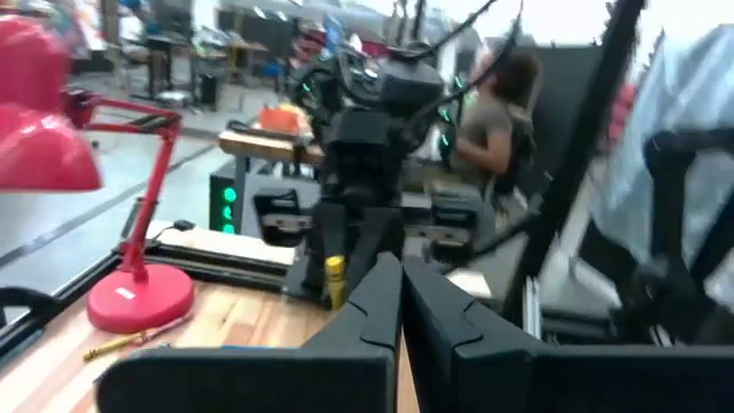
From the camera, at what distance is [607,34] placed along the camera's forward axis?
0.511m

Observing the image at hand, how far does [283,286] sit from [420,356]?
24.57 inches

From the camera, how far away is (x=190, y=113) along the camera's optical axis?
5.248 meters

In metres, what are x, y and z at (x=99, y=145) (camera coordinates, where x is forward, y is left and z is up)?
(3.849, 2.829, 0.676)

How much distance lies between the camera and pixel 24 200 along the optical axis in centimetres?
259.7

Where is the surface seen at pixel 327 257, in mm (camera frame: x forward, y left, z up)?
(262, 30, -34)

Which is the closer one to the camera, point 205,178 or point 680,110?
point 680,110

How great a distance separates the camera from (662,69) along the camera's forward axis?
231.5cm

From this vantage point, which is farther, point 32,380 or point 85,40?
point 85,40

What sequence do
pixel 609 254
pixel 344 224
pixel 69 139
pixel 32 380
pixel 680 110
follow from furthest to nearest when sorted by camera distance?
pixel 609 254 > pixel 680 110 > pixel 32 380 > pixel 69 139 > pixel 344 224

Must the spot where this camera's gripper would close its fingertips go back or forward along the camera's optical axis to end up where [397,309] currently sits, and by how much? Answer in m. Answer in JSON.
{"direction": "back", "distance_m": 0.037}

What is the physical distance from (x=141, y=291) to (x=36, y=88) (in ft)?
1.231

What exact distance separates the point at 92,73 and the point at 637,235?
6.622 metres

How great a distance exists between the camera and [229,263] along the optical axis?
2.365 ft

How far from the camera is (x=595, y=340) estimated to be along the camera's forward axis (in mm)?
688

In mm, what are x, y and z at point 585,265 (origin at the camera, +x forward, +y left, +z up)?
(2945, -1726, -447)

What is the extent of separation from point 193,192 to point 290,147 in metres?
1.894

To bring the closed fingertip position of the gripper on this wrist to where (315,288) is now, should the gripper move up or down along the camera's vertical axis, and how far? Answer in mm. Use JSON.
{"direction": "down", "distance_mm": 124}

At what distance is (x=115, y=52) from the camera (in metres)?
5.086

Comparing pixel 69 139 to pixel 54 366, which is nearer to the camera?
pixel 69 139

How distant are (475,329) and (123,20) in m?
6.456

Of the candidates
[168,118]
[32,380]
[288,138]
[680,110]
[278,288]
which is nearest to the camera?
[32,380]

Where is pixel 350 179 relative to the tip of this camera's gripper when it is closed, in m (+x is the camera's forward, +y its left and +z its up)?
(0.194, 0.026, 0.044)

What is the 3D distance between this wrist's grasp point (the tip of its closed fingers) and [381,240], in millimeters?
162

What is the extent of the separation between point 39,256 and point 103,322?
2113mm

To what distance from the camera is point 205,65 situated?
5.183m

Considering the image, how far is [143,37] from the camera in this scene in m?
5.017
